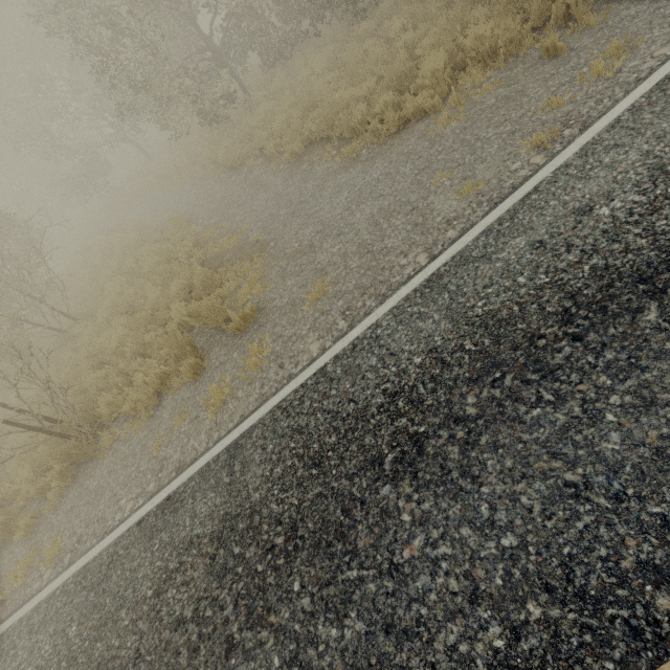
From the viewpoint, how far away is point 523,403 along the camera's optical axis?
2.83 metres

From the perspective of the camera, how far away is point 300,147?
9.95 m

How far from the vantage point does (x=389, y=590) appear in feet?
8.65

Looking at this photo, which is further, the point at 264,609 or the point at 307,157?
the point at 307,157

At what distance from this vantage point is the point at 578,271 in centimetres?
319

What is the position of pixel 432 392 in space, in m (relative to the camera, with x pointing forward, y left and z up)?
(3.35, -0.98, -0.57)

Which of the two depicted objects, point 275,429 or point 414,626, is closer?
point 414,626

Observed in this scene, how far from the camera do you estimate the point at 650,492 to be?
7.04ft

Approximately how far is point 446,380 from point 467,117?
522 centimetres

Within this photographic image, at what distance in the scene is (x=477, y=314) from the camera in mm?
3553

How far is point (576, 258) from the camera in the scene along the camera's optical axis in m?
3.28

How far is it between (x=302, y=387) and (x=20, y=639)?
5.57 meters

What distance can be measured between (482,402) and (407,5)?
1337cm

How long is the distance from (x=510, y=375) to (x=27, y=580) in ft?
27.8

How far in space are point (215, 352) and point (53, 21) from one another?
673 inches

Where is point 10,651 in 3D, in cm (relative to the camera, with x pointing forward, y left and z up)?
(483, 467, -456)

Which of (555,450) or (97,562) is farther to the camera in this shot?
(97,562)

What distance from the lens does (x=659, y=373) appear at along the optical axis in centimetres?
244

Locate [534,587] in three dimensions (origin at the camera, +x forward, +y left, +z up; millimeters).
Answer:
(2205, -1313, -1664)

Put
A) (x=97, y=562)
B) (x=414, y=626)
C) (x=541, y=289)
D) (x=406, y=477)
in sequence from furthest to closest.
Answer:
(x=97, y=562) > (x=541, y=289) > (x=406, y=477) > (x=414, y=626)

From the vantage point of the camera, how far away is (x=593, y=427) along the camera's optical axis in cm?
248

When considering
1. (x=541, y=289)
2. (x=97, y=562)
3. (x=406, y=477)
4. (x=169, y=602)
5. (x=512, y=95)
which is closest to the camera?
(x=406, y=477)

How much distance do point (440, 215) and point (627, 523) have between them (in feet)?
13.7
